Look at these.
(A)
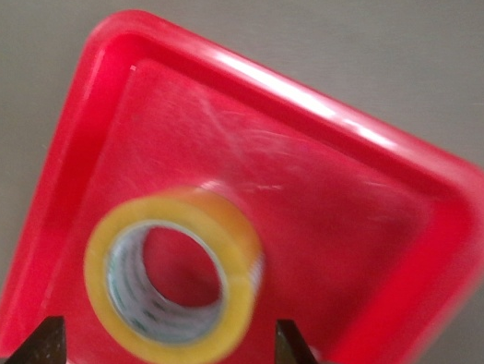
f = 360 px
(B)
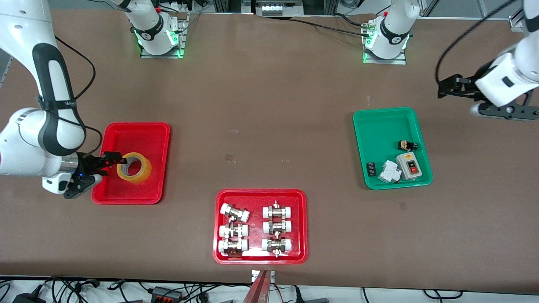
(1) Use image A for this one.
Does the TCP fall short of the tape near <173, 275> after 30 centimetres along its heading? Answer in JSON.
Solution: {"result": false}
